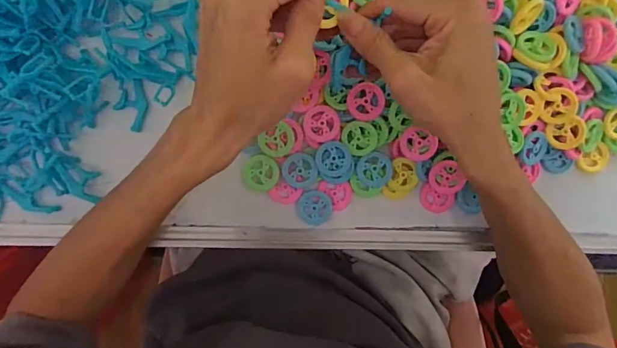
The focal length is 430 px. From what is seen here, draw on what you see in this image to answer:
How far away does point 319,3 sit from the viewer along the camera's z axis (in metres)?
0.254

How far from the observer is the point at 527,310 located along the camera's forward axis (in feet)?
1.178

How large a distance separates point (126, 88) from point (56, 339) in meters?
0.189

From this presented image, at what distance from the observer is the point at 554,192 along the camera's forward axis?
39.5cm

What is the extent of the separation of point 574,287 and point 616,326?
0.878 metres

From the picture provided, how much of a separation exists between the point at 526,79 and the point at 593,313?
0.200m

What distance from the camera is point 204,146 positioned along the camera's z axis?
0.860 feet

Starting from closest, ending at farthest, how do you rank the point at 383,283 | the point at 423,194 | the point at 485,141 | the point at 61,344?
the point at 485,141
the point at 61,344
the point at 423,194
the point at 383,283

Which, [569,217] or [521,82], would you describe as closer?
[521,82]

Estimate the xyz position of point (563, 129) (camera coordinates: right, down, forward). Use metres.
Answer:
(0.215, -0.038, 0.361)

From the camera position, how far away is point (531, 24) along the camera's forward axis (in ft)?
1.120

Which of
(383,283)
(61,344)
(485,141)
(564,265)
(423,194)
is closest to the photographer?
(485,141)

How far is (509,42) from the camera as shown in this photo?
1.091 feet

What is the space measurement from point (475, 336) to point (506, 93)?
13.60 inches

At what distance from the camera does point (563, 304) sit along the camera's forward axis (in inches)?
13.07

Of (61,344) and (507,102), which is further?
(507,102)

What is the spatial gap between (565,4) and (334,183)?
0.230 m

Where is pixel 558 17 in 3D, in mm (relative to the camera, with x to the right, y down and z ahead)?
(199, -125, 340)

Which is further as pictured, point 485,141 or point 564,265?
point 564,265

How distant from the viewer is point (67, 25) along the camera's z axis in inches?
12.70

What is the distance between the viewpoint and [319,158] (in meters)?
0.353

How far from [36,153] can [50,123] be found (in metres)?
0.029

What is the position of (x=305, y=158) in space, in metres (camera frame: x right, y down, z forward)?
(-0.003, -0.013, 0.355)
